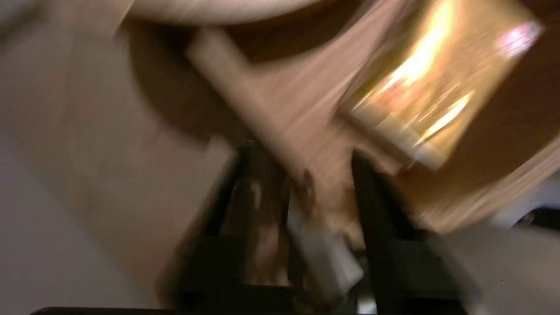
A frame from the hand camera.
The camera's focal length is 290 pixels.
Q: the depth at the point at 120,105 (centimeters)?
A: I'd estimate 77.7 centimeters.
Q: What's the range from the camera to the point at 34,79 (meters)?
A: It's about 0.747 meters away.
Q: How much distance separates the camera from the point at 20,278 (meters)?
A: Close to 0.609 meters.
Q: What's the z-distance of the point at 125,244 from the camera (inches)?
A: Roughly 32.7 inches from the viewpoint.
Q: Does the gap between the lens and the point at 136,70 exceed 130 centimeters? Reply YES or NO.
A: NO.
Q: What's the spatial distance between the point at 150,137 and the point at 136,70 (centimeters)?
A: My estimate is 18.4 centimeters.
